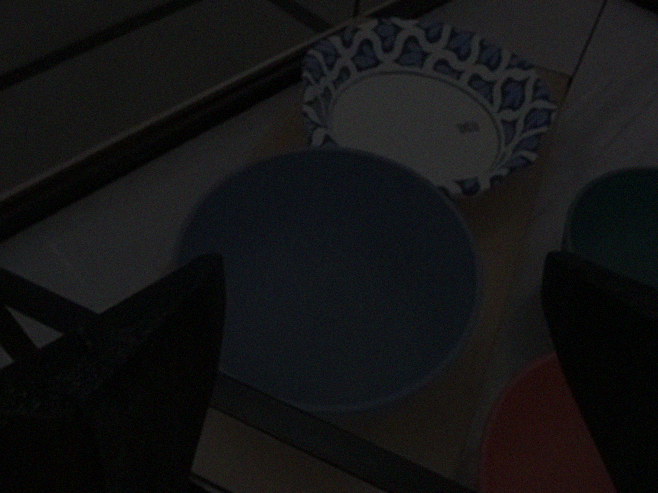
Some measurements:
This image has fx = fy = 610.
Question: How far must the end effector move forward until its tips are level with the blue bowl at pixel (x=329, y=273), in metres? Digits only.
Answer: 0.222

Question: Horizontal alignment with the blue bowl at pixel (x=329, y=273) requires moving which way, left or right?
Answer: left

